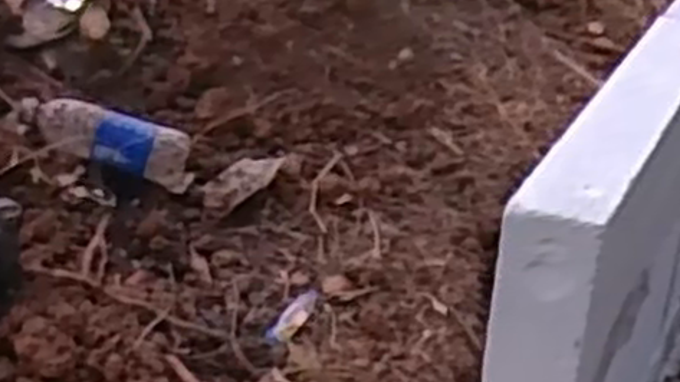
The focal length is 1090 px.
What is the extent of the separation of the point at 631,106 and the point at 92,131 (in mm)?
576

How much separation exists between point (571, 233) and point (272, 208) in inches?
22.96

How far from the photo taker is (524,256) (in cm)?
87.0

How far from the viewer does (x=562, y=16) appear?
7.331ft

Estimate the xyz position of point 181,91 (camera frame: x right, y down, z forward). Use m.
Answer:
(-0.212, -0.135, 1.457)

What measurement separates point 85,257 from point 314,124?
0.482 metres

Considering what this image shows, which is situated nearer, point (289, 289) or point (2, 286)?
point (2, 286)

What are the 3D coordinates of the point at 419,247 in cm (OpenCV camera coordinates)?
(9.8, 7.3, 142.0)

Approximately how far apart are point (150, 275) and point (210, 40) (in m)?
0.491

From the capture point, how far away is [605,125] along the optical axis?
1027 mm

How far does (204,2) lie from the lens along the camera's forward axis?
1.629 meters

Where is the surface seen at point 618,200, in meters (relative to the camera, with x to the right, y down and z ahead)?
(0.209, 0.008, 0.878)

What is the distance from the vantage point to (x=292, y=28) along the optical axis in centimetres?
171.2

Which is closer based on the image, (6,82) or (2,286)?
(2,286)

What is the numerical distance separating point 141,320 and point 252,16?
74.3 centimetres

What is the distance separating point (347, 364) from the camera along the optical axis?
1.184m

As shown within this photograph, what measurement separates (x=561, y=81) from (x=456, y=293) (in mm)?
728

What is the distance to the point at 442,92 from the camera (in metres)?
1.743

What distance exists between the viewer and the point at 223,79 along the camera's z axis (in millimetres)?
1470

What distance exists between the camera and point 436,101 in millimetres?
1715
